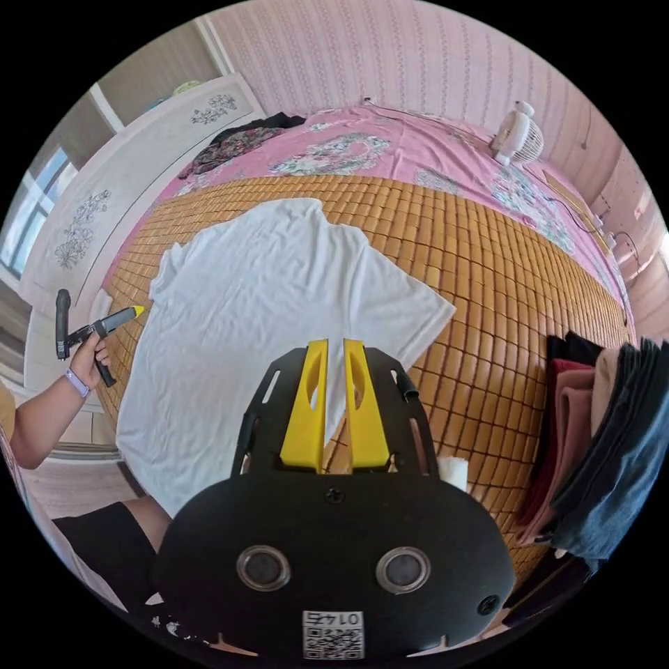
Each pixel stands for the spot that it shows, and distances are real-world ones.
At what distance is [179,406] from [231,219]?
40.4cm

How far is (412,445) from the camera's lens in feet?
0.197

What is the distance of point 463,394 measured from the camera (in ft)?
0.659

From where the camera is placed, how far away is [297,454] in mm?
59

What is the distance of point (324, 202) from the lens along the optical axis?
13.09 inches

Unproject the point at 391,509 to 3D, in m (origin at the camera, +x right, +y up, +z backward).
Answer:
(0.015, -0.044, -0.039)

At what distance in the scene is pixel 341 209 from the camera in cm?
31.7

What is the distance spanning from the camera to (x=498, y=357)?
20.5 centimetres

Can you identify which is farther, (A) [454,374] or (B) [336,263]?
(B) [336,263]

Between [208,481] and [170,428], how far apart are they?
112 millimetres

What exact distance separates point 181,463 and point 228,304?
0.893 feet

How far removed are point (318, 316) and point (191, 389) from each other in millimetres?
229

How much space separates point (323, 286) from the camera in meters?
0.268

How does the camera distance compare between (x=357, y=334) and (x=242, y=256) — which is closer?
(x=357, y=334)

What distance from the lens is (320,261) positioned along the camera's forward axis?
0.918 ft

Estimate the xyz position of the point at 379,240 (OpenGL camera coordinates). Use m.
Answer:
(0.070, 0.159, -0.282)

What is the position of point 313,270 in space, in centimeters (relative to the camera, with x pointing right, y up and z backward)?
(-3.2, 10.4, -27.8)

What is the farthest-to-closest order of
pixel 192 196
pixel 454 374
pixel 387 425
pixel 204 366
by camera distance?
pixel 192 196 → pixel 204 366 → pixel 454 374 → pixel 387 425

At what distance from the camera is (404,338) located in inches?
9.11

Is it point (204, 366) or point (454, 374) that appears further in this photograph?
point (204, 366)

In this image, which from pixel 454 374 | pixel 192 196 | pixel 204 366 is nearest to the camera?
pixel 454 374

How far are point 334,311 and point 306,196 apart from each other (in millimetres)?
289

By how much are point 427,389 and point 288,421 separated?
19.1 centimetres
